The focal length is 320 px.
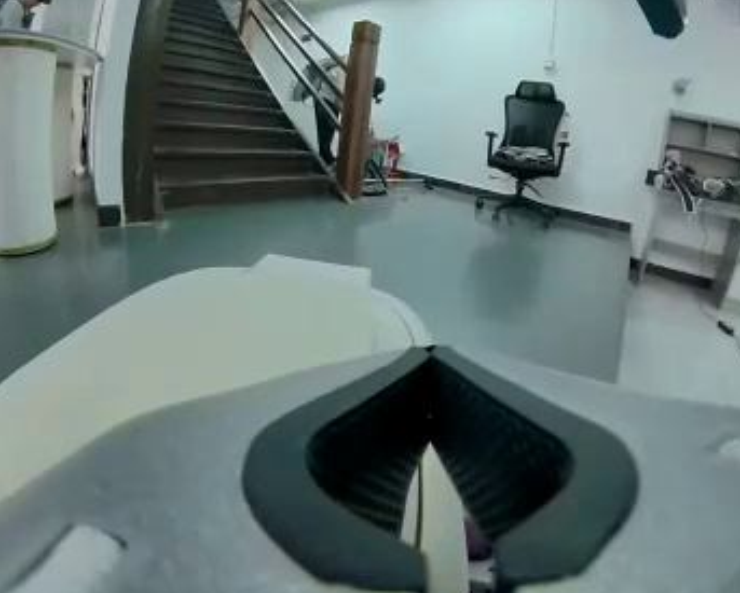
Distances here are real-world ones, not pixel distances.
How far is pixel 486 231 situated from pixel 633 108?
155.1 centimetres

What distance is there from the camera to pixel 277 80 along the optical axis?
362.9 cm

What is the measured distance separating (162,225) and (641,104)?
3122mm

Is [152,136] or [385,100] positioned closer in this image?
[152,136]

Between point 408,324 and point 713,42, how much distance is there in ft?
9.648

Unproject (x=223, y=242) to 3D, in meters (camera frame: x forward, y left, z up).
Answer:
(1.356, 0.621, 0.201)

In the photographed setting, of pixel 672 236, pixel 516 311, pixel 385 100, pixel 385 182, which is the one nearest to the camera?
pixel 516 311

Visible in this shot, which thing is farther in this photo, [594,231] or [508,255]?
[594,231]

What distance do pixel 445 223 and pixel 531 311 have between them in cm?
102.7

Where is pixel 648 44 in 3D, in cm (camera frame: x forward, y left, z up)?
(133.0, -202.1, 172.1)

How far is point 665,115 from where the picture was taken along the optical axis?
1.475 metres

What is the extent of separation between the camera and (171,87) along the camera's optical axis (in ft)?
6.230

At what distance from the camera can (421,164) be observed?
10.191 ft

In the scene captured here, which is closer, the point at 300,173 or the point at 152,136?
the point at 152,136

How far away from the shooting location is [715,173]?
4.463 ft

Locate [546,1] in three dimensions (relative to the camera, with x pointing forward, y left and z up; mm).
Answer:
(1670, -1416, 2377)

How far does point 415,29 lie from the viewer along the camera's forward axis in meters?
2.585

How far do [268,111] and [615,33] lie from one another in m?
2.891

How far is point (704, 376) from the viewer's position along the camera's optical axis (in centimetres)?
106.0

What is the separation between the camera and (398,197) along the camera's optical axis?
2507mm

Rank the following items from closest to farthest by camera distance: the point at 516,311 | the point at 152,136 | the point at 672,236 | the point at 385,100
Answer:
1. the point at 516,311
2. the point at 152,136
3. the point at 672,236
4. the point at 385,100

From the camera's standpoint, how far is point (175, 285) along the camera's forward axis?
25.3cm

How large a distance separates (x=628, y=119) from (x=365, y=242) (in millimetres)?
2163
